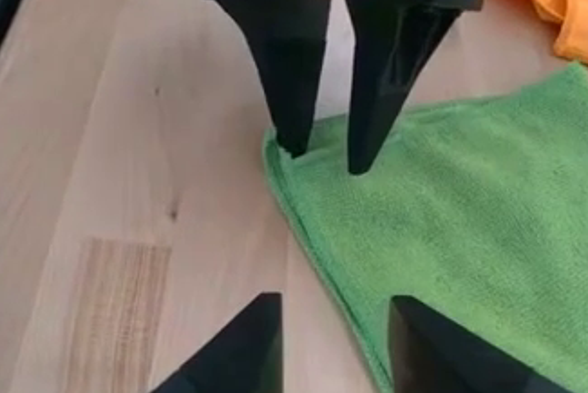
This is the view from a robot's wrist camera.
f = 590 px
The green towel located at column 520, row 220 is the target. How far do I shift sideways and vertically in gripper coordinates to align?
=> Right 9.1cm / down 3.8cm
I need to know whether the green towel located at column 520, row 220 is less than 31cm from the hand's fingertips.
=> Yes
